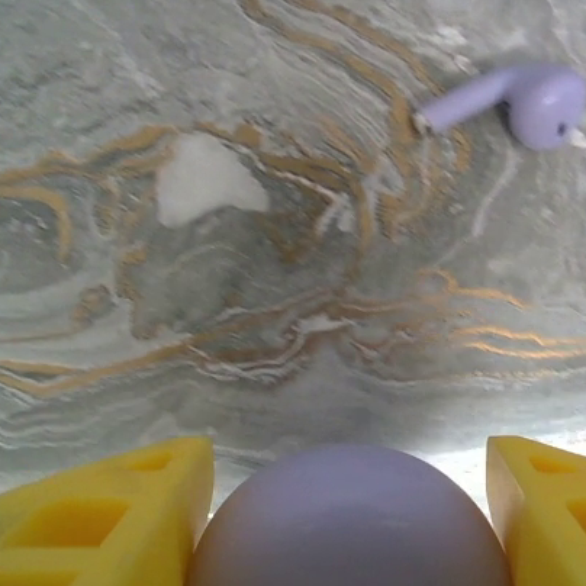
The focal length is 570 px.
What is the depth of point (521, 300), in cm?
12.2
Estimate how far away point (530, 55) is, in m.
0.117
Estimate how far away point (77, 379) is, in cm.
11.5
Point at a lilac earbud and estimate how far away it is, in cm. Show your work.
Position in the image: (543, 96)
Opposite edges: (449, 91), (582, 113)
Apparent size = sqrt((582 - 449)^2 + (113 - 91)^2) = 135 px
Physical size: about 2.6 cm
Distance = focal length * physical size / apparent size = 570 * 2.6 / 135 = 11.0 cm
